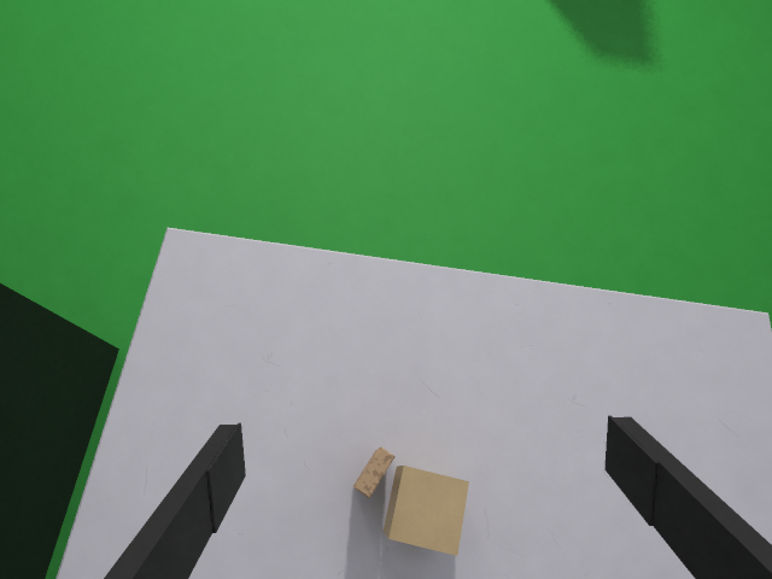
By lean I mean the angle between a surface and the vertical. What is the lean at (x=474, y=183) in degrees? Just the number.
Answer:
90
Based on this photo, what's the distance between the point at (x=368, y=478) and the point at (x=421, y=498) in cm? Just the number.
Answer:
4
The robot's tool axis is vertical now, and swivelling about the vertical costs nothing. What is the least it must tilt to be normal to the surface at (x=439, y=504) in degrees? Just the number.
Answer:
0
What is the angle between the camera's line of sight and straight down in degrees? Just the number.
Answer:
21
